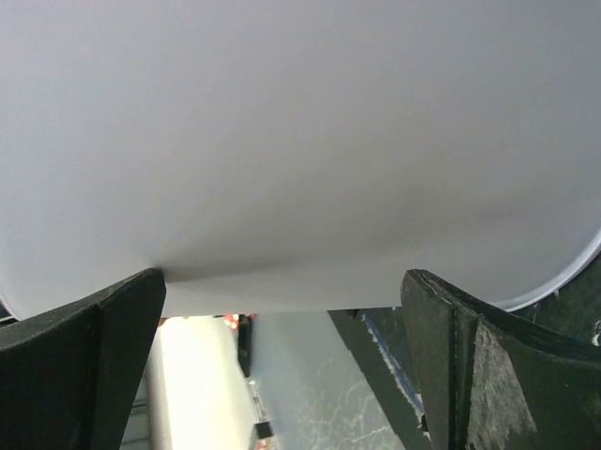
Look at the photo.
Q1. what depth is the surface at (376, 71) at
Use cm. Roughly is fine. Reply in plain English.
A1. Looking through the camera, the surface at (376, 71) is about 14 cm away.

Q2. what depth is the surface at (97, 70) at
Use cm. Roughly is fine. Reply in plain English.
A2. Looking through the camera, the surface at (97, 70) is about 12 cm away.

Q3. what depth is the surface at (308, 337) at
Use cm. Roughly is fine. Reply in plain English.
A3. Looking through the camera, the surface at (308, 337) is about 58 cm away.

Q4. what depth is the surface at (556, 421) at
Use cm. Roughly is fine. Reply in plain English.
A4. Looking through the camera, the surface at (556, 421) is about 6 cm away.

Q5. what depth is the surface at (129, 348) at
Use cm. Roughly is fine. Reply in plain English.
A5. Looking through the camera, the surface at (129, 348) is about 12 cm away.

